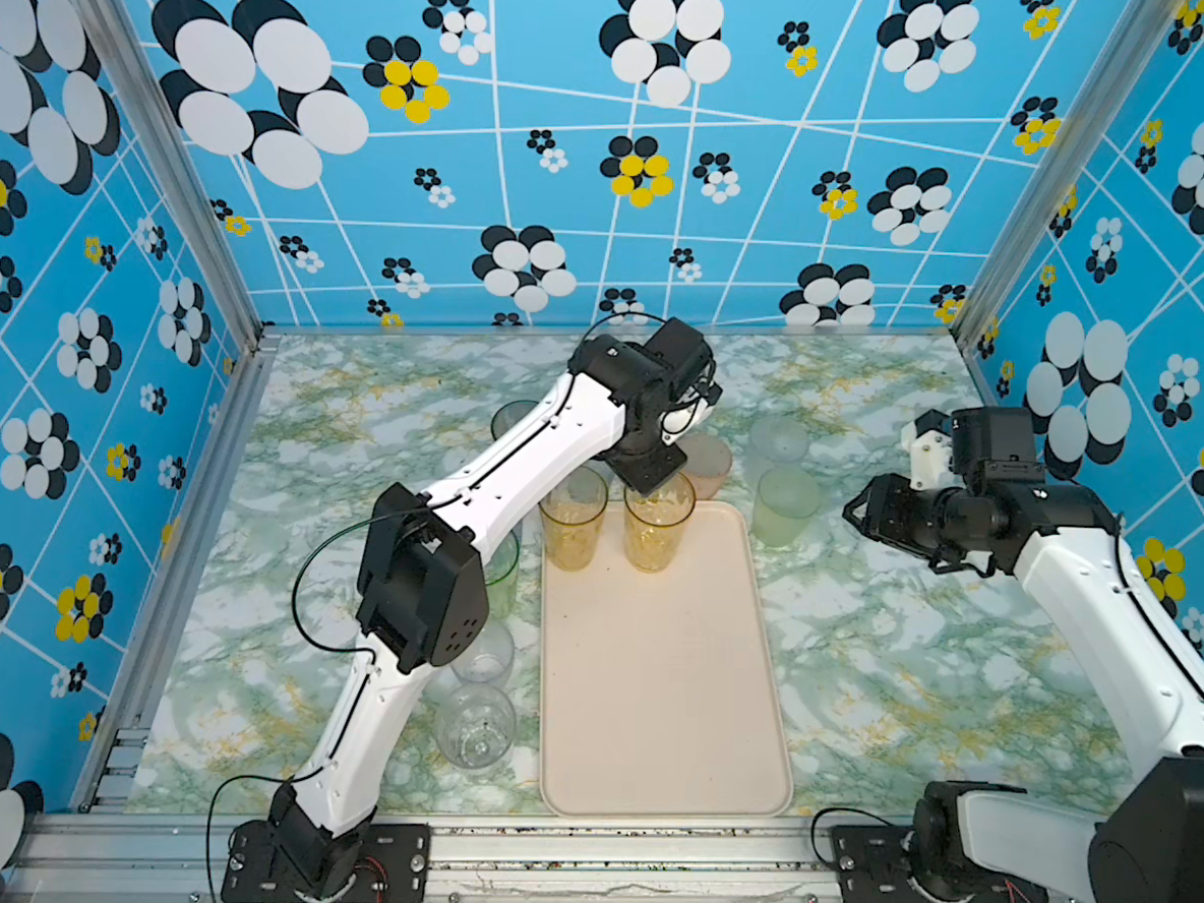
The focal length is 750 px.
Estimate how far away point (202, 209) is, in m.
1.070
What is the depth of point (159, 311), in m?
1.020
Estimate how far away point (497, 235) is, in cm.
113.4
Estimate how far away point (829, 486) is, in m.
1.032
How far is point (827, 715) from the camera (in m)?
0.847
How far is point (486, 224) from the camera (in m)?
1.120
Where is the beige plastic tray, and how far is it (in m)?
(653, 695), 0.849 m
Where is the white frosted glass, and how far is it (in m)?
(776, 440), 1.031 m
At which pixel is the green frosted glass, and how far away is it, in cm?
(778, 523), 99.2 cm
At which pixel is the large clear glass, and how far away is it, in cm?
(475, 724), 83.8 cm
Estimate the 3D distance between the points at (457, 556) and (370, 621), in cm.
12.6
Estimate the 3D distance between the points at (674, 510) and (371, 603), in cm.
45.3
